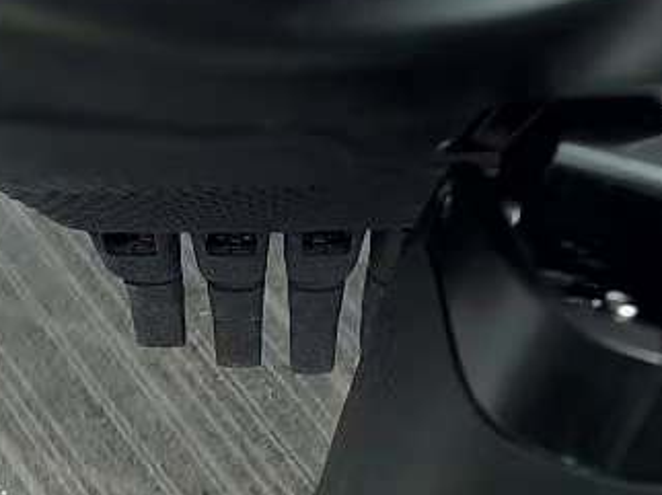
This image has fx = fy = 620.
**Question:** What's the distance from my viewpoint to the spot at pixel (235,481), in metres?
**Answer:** 0.507 metres

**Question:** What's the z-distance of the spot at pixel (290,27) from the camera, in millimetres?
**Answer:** 54 millimetres

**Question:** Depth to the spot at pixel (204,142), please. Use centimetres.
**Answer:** 6.3 centimetres

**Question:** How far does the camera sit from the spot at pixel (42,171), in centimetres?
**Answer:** 6.6 centimetres

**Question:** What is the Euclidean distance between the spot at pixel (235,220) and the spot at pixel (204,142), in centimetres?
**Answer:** 2.5 centimetres

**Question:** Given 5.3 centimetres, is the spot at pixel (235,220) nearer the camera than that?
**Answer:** no

